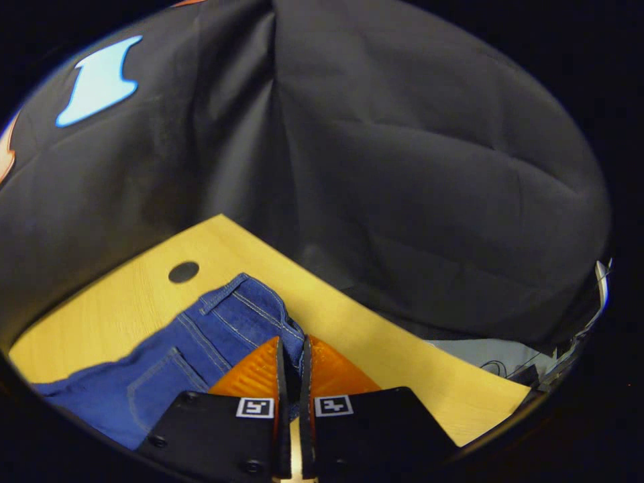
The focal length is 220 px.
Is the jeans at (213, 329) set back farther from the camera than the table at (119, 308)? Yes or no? no
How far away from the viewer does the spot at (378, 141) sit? Somewhere near 44.4 centimetres.
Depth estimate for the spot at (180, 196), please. It's about 38.7 centimetres away.
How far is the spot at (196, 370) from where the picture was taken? 12.9 centimetres or so.
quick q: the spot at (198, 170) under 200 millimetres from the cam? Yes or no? no
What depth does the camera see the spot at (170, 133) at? 29.1 centimetres or so.
